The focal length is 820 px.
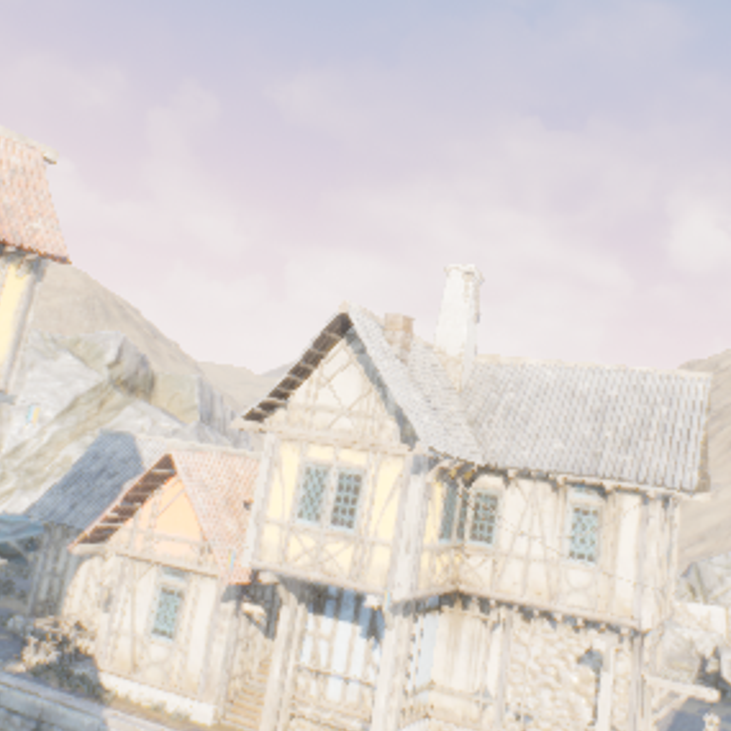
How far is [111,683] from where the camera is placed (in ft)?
75.1

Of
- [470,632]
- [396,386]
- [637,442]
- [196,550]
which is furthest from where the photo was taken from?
[196,550]

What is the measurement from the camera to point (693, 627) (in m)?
35.5

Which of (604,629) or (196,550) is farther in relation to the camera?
(196,550)

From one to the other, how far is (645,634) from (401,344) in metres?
8.52

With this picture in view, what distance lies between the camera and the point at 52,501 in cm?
2835

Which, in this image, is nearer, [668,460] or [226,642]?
[668,460]

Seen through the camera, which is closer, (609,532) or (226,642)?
(609,532)

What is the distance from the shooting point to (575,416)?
2064 cm

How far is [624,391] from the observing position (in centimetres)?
2086

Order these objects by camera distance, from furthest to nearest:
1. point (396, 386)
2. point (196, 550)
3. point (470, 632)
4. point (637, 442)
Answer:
1. point (196, 550)
2. point (470, 632)
3. point (637, 442)
4. point (396, 386)

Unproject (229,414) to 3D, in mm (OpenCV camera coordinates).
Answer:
(-10265, 3424, 65937)

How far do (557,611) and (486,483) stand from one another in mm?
3307

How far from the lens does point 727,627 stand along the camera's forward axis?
34.8 meters

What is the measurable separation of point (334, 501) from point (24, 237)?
8846 mm

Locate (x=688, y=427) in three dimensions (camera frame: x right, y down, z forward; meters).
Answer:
(7.81, 1.42, 19.46)

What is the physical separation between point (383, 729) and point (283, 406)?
287 inches

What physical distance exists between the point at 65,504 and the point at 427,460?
1491cm

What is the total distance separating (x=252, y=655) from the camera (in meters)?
22.8

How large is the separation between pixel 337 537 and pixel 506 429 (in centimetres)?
520

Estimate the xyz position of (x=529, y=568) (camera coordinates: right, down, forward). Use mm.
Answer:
(3946, 4651, 19783)

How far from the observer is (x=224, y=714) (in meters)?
21.9

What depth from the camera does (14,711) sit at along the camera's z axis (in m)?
21.7
